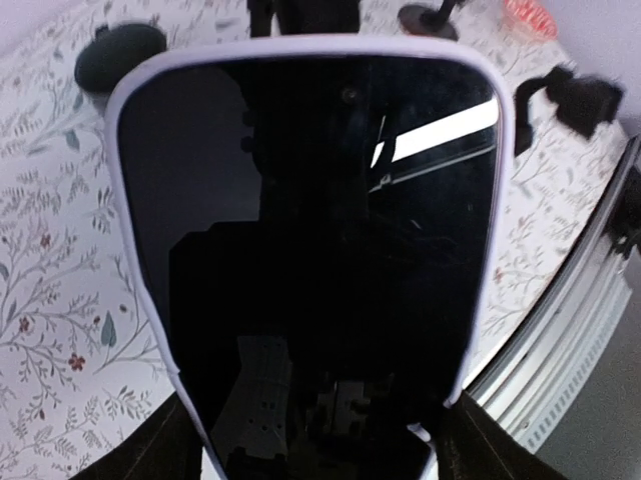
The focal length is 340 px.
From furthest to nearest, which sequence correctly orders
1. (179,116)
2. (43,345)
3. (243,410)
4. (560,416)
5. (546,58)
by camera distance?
(546,58), (560,416), (43,345), (243,410), (179,116)

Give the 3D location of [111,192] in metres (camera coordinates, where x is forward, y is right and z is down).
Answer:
(0.296, -0.204, -0.043)

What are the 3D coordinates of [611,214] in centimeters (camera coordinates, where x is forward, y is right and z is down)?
(39.0, 45.2, -3.2)

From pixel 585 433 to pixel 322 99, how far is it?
0.529 meters

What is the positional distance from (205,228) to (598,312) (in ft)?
1.657

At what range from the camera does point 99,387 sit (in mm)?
253

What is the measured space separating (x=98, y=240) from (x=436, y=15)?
0.513m

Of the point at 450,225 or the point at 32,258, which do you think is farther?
the point at 32,258

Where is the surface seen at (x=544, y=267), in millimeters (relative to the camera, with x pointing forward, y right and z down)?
(349, 274, 39)

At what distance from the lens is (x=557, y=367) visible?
32.2 cm

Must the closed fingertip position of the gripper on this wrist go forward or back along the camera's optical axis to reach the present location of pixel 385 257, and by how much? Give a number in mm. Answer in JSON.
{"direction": "back", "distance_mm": 24}

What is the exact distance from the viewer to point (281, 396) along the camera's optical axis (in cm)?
8.2

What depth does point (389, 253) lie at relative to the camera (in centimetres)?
6.9

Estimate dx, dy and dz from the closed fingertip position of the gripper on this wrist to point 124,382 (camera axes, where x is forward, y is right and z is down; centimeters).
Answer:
(16.5, -17.7, 8.3)

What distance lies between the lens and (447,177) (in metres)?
0.061

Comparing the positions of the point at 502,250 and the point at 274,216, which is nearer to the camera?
the point at 274,216

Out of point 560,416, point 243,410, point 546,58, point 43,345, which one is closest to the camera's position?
point 243,410

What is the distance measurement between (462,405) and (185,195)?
8.3 centimetres

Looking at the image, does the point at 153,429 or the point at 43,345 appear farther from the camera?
the point at 43,345

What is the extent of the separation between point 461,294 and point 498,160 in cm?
3.0

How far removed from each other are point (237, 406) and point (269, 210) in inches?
2.11

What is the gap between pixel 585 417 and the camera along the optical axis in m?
0.313

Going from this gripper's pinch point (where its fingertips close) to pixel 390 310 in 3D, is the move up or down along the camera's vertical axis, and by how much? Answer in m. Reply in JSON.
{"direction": "up", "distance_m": 0.035}

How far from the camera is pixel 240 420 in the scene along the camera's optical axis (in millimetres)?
82

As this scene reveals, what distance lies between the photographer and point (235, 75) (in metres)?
0.052

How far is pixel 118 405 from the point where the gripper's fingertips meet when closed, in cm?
26.5

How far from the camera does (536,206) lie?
36.6cm
